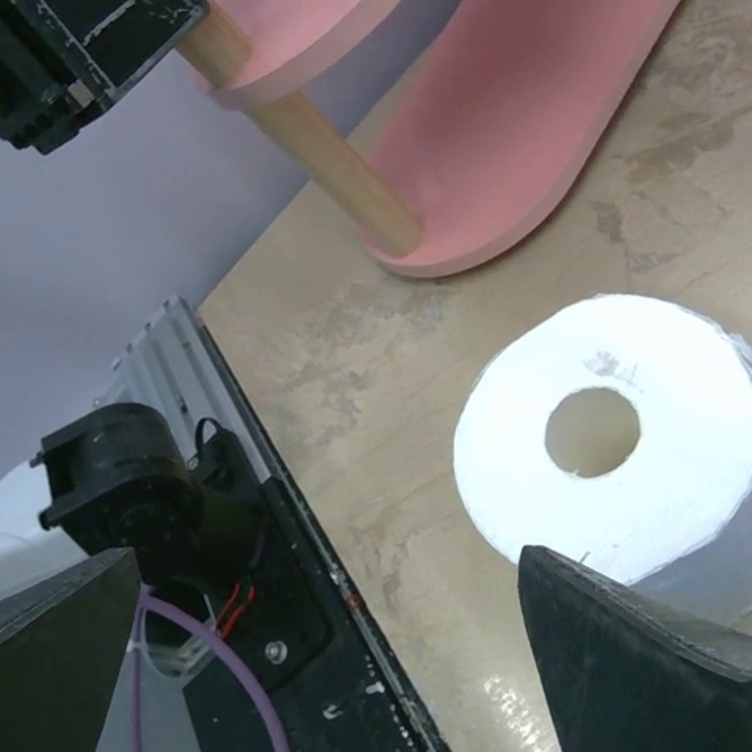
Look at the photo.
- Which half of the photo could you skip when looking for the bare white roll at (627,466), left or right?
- Left.
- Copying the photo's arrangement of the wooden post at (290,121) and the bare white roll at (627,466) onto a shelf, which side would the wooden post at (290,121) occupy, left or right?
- Left.
